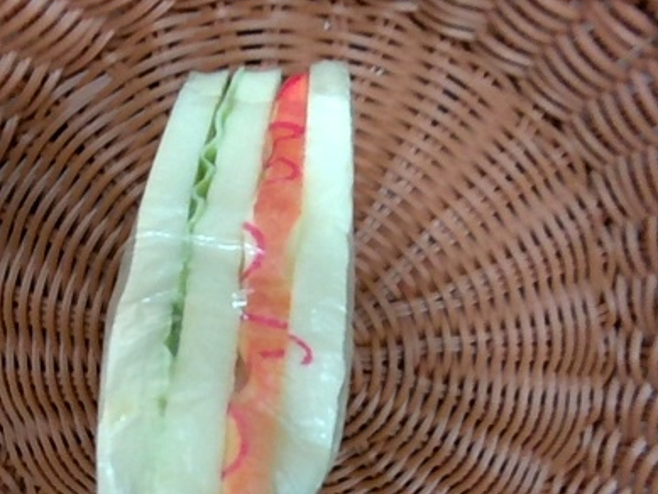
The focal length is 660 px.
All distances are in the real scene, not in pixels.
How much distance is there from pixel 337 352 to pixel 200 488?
0.04m

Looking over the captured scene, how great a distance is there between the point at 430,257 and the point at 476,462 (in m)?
0.07

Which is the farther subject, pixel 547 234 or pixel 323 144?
pixel 547 234

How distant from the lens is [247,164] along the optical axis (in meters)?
0.16

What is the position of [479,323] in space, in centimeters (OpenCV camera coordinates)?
(4.8, 2.5, 21.9)

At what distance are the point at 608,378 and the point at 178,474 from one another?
16.0 centimetres

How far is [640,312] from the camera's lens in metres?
0.22

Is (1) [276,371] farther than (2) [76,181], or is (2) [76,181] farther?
(2) [76,181]

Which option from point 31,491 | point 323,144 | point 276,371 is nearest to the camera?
point 276,371

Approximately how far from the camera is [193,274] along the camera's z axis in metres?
0.14

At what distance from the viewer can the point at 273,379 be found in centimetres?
13.5

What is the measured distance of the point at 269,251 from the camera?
0.489 feet

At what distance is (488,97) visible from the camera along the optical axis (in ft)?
0.68

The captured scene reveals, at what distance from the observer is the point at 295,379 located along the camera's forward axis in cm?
13.6

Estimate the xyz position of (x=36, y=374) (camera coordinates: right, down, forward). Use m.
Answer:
(-0.100, 0.044, 0.214)

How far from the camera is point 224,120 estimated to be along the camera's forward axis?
0.17 meters

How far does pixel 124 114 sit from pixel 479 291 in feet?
0.42

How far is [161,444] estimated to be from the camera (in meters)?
0.12

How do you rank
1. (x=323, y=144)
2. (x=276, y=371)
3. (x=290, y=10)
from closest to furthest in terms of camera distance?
(x=276, y=371) < (x=323, y=144) < (x=290, y=10)

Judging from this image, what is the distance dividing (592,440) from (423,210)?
0.327 feet

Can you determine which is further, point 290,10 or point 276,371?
point 290,10

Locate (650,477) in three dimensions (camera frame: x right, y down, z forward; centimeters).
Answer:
(10.0, 7.3, 21.1)

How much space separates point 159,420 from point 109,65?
0.12 metres
